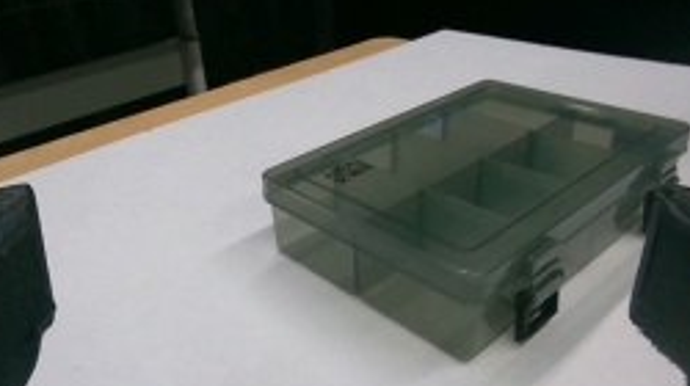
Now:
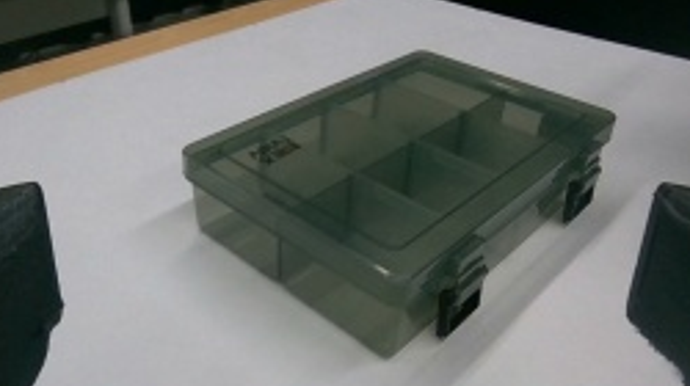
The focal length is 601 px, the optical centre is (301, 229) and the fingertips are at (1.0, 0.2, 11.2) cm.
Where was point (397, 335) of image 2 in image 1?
[476, 339]
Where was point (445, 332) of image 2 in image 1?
[524, 336]
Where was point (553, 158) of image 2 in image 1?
[625, 167]
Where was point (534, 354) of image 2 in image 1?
[617, 357]
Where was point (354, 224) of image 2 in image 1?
[428, 231]
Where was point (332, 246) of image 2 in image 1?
[408, 251]
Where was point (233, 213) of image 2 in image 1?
[312, 233]
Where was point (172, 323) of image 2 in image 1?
[255, 334]
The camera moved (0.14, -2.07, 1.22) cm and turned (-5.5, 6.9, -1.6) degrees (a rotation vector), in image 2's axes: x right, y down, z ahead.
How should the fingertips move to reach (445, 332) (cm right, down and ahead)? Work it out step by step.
Match in image 1: (524, 336)
Lens distortion: small
Without the rotation = (524, 336) rotated by (5.5, -6.9, 1.6) degrees = (440, 279)
Disparity in y = 279 - 332 = -53 px
Pixels from centre = 279 - 229 = 50 px
Depth = (focal length * move down - pixels from centre * move ahead) / disparity = (601 * (-2.07) - 50 * 1.22) / (-53) = (-1244.07 - 61) / (-53) = -1305.07 / (-53) = 24.6 cm
Right of the camera = (x - centre x) * depth / focal length = (445 - 301) * 24.6 / 601 = 5.9 cm
Down from the camera = (y - centre y) * depth / focal length = (332 - 229) * 24.6 / 601 = 4.2 cm
Offset = (right, down, depth) - fingertips = (5.9, 4.2, 24.6) - (1.0, 0.2, 11.2) = (4.9, 4.0, 13.4) cm
Between the fingers? no
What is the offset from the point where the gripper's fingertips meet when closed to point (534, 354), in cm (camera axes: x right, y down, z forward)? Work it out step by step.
Match in image 1: (617, 357)
Lens distortion: small
Without the rotation = (617, 357) rotated by (5.5, -6.9, 1.6) degrees = (523, 300)
Disparity in y = 300 - 354 = -54 px
Pixels from centre = 300 - 229 = 71 px
Depth = (focal length * move down - pixels from centre * move ahead) / disparity = (601 * (-2.07) - 71 * 1.22) / (-54) = (-1244.07 - 86.62) / (-54) = -1330.69 / (-54) = 24.6 cm
Right of the camera = (x - centre x) * depth / focal length = (534 - 301) * 24.6 / 601 = 9.5 cm
Down from the camera = (y - centre y) * depth / focal length = (354 - 229) * 24.6 / 601 = 5.1 cm
Offset = (right, down, depth) - fingertips = (9.5, 5.1, 24.6) - (1.0, 0.2, 11.2) = (8.5, 4.9, 13.4) cm
Between the fingers? no
